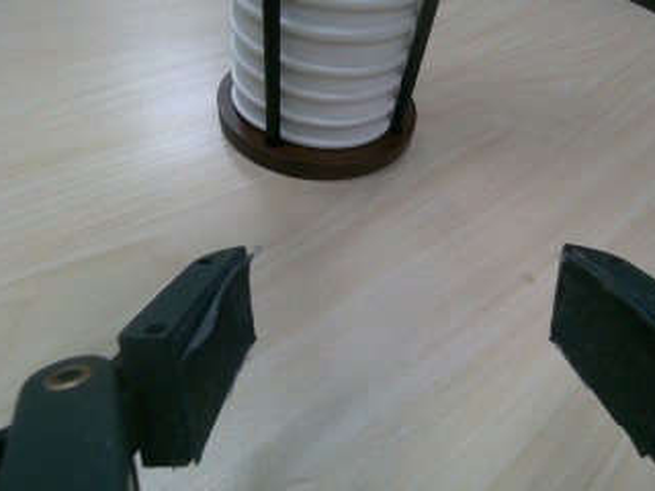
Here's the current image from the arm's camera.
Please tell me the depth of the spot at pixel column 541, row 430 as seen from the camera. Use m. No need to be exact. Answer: 0.15 m.
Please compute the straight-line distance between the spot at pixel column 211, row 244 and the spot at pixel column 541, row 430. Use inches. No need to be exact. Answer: 6 in.
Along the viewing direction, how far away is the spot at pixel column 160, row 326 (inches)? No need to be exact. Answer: 3 in.
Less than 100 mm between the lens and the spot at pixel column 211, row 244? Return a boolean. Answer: False
